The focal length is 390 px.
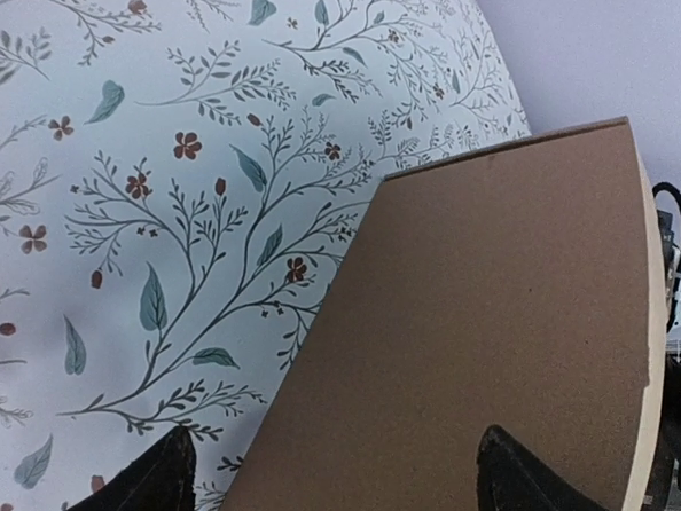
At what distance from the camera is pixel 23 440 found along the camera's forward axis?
12.1 centimetres

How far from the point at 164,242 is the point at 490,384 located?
16.2cm

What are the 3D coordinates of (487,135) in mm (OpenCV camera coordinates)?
(179, -145, 436)

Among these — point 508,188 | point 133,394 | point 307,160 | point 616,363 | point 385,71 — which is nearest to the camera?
point 616,363

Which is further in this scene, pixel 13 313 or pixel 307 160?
pixel 307 160

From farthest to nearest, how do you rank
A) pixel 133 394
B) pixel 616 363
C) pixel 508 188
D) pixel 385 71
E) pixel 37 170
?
pixel 385 71, pixel 508 188, pixel 133 394, pixel 37 170, pixel 616 363

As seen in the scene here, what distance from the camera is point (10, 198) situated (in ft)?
0.428

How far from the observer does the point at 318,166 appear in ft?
0.829

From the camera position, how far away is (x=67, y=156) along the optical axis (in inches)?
5.89

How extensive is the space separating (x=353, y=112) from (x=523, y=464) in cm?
26.2

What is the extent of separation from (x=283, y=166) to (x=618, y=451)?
22.1cm

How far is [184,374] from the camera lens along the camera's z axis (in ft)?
0.591

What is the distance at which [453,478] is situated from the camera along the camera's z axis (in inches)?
4.82

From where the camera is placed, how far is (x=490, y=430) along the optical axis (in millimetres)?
90

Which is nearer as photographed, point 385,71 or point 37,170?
point 37,170

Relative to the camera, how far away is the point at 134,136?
0.173m

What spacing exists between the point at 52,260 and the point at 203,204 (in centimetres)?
8.4

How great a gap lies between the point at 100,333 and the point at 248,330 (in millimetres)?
80

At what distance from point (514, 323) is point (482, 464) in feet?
0.238

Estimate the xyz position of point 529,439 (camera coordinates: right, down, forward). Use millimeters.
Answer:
(65, 64, 114)

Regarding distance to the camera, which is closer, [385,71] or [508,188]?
[508,188]

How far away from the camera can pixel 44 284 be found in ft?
0.457

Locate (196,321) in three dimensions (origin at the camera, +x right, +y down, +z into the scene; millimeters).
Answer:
(-73, 34, 188)
